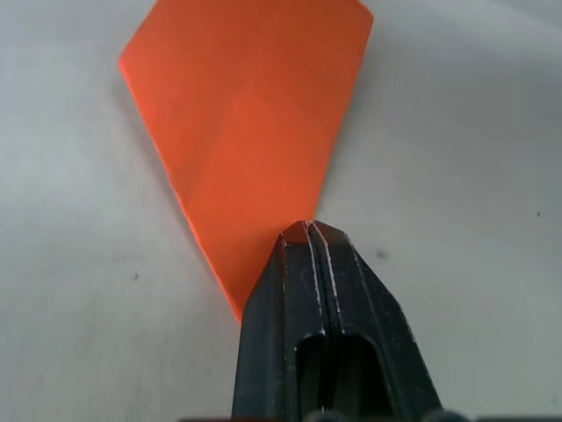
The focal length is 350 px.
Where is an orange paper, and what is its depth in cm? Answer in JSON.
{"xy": [241, 83], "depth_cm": 11.5}
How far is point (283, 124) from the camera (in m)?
0.114
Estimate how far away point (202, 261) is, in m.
0.095
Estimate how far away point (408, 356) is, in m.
0.056
